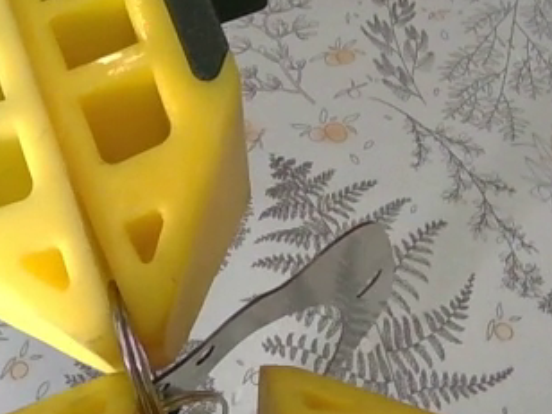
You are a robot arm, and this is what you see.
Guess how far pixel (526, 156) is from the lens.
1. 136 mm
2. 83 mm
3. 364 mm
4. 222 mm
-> 3
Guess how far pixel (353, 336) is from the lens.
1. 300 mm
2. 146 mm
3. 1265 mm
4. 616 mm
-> 1
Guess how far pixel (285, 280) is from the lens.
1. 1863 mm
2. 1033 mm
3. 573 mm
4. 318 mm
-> 4
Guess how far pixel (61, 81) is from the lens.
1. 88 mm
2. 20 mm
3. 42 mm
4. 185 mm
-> 1
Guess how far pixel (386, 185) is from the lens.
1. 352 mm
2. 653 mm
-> 1
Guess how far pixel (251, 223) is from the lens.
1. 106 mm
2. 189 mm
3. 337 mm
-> 3
